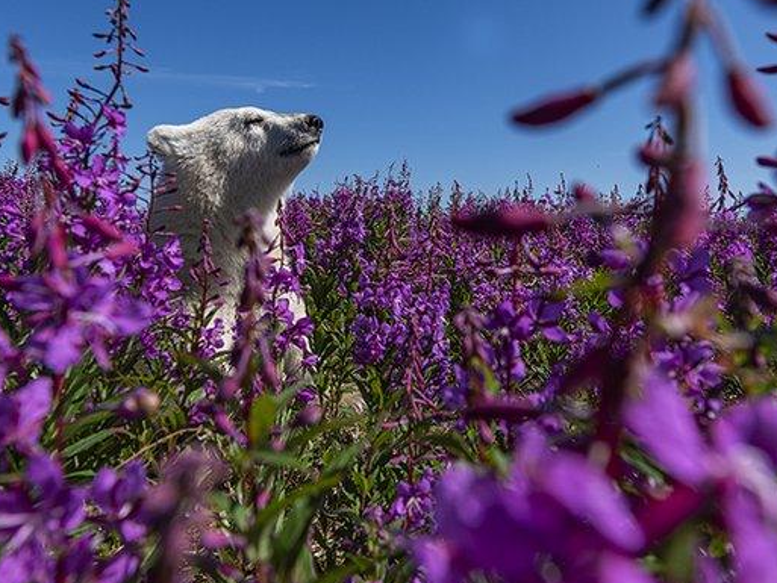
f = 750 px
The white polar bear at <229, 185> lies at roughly 2.35 m from the camera.
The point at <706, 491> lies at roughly 0.42 m from the camera.
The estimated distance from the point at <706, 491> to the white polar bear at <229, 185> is 2.08 m.
